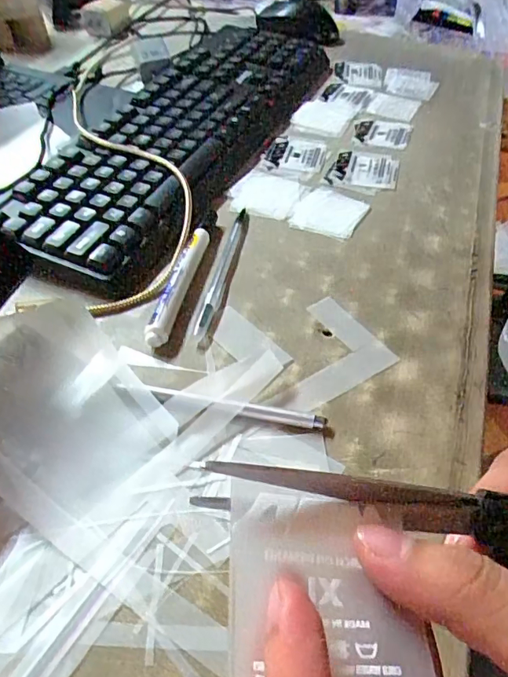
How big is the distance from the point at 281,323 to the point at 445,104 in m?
0.391

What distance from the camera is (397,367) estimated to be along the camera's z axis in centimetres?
29.0

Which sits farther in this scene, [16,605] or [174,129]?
[174,129]

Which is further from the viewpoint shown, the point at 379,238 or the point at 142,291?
the point at 379,238

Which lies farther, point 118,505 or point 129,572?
point 118,505

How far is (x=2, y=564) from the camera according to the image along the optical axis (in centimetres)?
20.6

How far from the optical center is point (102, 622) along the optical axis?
19.1 centimetres

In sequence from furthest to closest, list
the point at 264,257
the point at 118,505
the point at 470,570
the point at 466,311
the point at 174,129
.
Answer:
the point at 174,129 > the point at 264,257 > the point at 466,311 > the point at 118,505 > the point at 470,570

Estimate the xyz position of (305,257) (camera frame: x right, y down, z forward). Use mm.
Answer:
(39, -60, 370)

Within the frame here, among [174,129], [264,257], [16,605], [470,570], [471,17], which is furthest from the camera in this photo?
[471,17]

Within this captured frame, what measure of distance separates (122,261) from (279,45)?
388 millimetres

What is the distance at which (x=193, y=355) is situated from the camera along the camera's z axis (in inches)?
11.96

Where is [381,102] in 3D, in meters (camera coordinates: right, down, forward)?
(0.140, -0.255, 0.550)

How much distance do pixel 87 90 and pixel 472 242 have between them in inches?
17.59

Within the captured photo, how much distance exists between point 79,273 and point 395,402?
0.749 ft

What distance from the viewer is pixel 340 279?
35.2 centimetres

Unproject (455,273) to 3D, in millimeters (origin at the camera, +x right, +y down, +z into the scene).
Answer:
(146, -46, 354)

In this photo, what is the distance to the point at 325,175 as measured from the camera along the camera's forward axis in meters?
0.452

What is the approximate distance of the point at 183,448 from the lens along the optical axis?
25.1 cm

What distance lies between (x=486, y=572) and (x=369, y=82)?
592mm

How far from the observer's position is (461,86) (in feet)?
1.939

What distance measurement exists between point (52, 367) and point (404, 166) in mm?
362

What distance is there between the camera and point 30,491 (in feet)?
0.727
